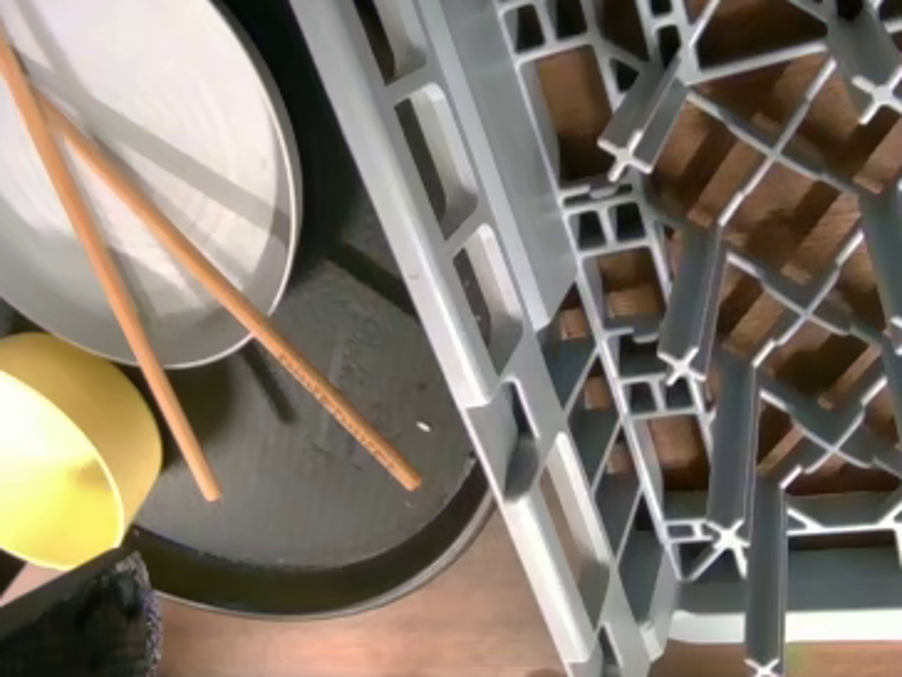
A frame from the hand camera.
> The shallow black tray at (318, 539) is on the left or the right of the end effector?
left
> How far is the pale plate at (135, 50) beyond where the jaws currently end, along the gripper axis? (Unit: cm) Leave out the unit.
23.6
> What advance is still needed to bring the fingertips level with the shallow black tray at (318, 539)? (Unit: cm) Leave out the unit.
24.4
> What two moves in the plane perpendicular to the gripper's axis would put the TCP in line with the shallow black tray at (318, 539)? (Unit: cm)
left: 10.9, down: 20.5
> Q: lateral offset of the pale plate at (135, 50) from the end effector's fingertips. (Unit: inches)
left: 5.9
